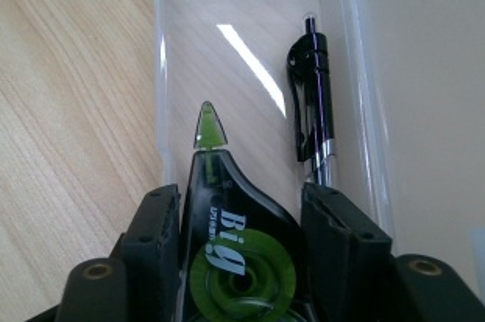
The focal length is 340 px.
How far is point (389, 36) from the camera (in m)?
0.14
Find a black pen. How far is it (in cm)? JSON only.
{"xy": [315, 109], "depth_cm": 13.0}
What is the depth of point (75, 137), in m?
0.13
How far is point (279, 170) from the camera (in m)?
0.13
